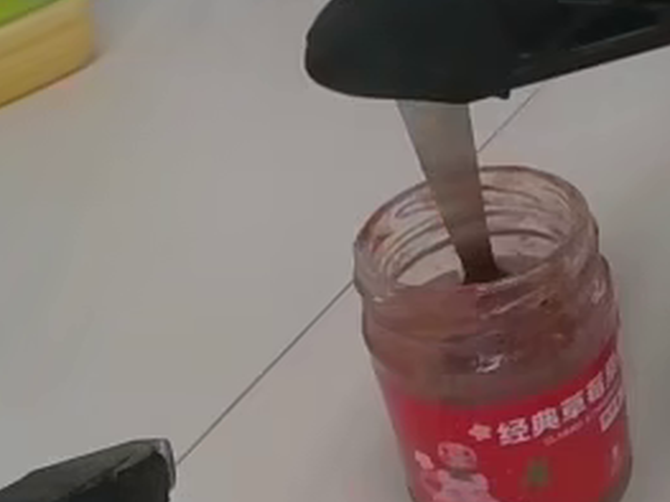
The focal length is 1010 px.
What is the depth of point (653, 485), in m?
0.255
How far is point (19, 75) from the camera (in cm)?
55.5
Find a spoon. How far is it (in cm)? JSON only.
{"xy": [452, 182], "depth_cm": 20.8}
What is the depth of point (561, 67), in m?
0.179
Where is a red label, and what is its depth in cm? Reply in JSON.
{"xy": [495, 401], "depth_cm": 21.0}
